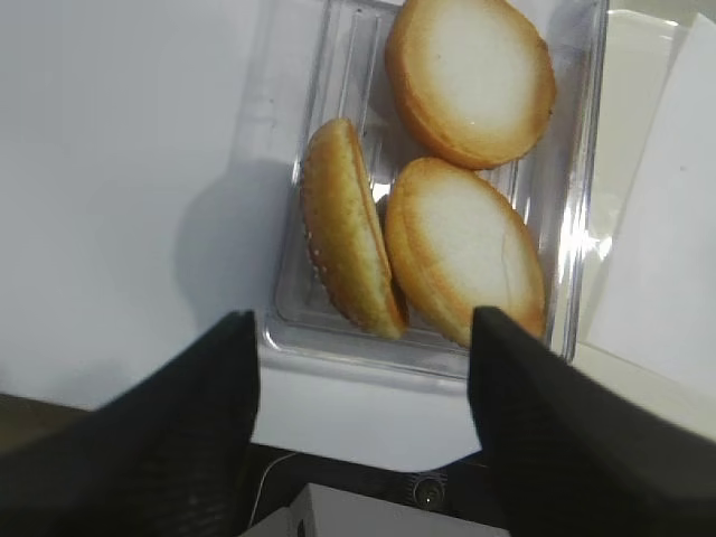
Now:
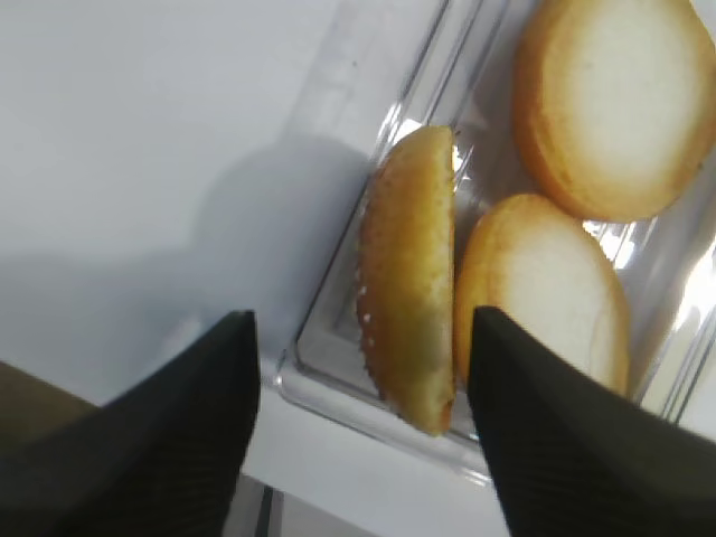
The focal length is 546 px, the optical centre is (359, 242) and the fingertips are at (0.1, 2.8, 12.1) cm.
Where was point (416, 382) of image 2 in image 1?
[371, 300]
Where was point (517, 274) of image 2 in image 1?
[426, 211]
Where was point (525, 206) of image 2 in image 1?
[422, 165]
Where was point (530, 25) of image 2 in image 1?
[389, 39]
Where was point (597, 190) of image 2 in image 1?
[472, 142]
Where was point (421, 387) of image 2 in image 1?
[375, 303]
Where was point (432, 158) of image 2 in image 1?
[334, 133]
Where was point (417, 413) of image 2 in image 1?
[375, 319]
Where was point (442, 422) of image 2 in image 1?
[397, 323]
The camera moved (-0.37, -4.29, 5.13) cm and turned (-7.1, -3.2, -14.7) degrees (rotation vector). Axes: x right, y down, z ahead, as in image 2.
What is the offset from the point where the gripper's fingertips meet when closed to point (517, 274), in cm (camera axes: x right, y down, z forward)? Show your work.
In image 1: (426, 211)
Lens distortion: small
Without the rotation = (426, 211) rotated by (7.1, 3.2, 14.7) degrees = (473, 165)
Shift in y = 165 - 274 = -109 px
Pixels from centre = 165 - 242 = -77 px
Depth = (focal length × move down - pixels from centre × move ahead) / shift = (546 × (-4.29) - (-77) × 5.13) / (-109) = (-2342.34 - (-395.01)) / (-109) = -1947.33 / (-109) = 17.9 cm
Right of the camera = (x - centre x) × depth / focal length = (517 - 359) × 17.9 / 546 = 5.2 cm
Down from the camera = (y - centre y) × depth / focal length = (274 - 242) × 17.9 / 546 = 1.0 cm
From the fingertips = (right, down, depth) - fingertips = (5.2, 1.0, 17.9) - (0.1, 2.8, 12.1) = (5.1, -1.8, 5.8) cm
Would closing now pinch that exact spot? no
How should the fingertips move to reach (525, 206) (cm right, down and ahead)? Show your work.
In image 1: (422, 165)
Lens distortion: small
Without the rotation = (422, 165) rotated by (7.1, 3.2, 14.7) degrees = (482, 117)
Shift in y = 117 - 206 = -89 px
Pixels from centre = 117 - 242 = -125 px
Depth = (focal length × move down - pixels from centre × move ahead) / shift = (546 × (-4.29) - (-125) × 5.13) / (-89) = (-2342.34 - (-641.25)) / (-89) = -1701.09 / (-89) = 19.1 cm
Right of the camera = (x - centre x) × depth / focal length = (525 - 359) × 19.1 / 546 = 5.8 cm
Down from the camera = (y - centre y) × depth / focal length = (206 - 242) × 19.1 / 546 = -1.3 cm
From the fingertips = (right, down, depth) - fingertips = (5.8, -1.3, 19.1) - (0.1, 2.8, 12.1) = (5.7, -4.1, 7.0) cm
Would closing now pinch that exact spot? no
